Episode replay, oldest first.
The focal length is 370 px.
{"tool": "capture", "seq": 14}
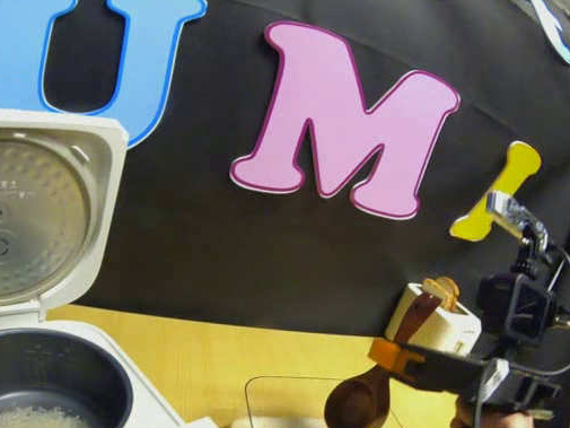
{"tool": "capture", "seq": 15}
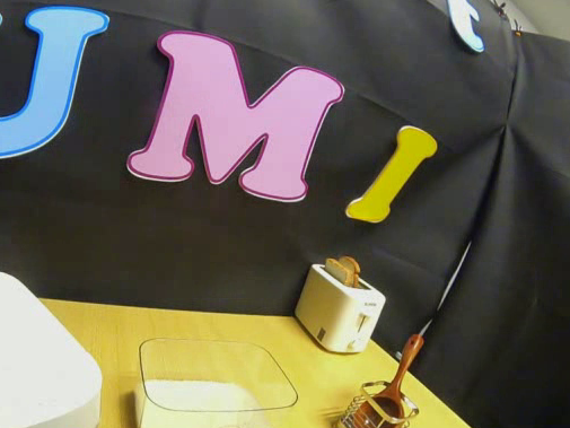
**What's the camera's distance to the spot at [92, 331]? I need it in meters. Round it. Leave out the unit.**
0.57

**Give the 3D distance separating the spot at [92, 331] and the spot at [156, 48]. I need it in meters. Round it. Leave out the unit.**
0.59

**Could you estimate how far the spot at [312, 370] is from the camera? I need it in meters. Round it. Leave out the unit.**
0.68

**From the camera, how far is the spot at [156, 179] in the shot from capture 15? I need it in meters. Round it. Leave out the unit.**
0.59

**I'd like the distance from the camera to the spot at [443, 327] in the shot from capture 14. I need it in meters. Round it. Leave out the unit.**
0.67

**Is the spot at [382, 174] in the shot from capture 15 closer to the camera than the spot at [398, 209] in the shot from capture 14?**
no

